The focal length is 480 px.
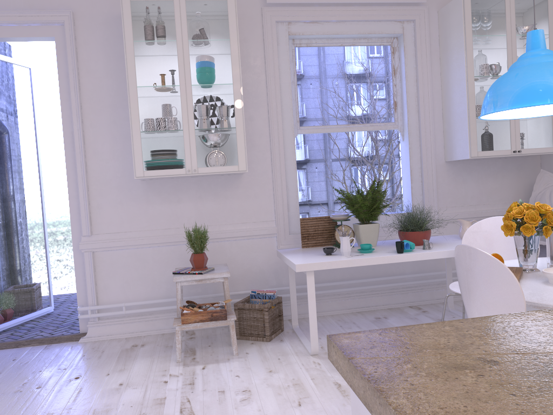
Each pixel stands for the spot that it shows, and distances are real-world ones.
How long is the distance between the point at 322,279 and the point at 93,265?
6.14 feet

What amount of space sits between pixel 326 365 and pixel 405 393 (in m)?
2.43

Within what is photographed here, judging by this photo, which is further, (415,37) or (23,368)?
(415,37)

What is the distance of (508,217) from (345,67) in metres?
2.36

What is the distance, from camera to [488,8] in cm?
383

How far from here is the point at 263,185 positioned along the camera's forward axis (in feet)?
13.1

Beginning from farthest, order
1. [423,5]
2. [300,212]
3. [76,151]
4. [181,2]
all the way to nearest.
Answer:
[300,212] > [423,5] > [76,151] > [181,2]

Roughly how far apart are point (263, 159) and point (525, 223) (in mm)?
2198

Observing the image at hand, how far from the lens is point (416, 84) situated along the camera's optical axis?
4213 mm

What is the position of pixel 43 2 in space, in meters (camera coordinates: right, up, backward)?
(-1.78, 1.56, -3.66)

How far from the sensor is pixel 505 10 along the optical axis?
12.7 feet

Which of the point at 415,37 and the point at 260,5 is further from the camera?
the point at 415,37

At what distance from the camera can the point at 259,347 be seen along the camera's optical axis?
11.0 feet

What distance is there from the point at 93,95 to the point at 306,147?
4.16m

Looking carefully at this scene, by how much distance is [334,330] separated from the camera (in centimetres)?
361

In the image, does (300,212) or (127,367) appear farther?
(300,212)

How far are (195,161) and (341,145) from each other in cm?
439

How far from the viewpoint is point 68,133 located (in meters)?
3.77

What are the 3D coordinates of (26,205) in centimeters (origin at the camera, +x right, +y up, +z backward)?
(-234, 2, -448)

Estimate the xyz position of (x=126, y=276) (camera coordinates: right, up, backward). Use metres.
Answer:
(-1.20, -0.56, -3.84)

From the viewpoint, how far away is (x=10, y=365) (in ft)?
10.9

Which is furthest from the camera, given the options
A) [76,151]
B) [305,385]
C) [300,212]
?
[300,212]

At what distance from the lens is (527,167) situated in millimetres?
4379
